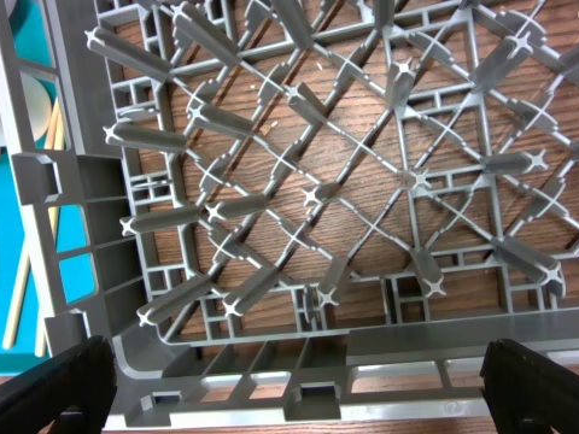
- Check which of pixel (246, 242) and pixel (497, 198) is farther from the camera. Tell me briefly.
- pixel (246, 242)
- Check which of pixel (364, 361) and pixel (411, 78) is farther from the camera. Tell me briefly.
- pixel (364, 361)
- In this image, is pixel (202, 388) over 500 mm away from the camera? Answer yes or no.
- No.
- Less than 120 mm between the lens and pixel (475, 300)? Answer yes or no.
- No.
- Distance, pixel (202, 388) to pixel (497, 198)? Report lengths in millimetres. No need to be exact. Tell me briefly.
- Around 228 mm, point to point.
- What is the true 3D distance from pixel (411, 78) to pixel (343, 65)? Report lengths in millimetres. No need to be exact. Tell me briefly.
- That's roughly 67 mm.
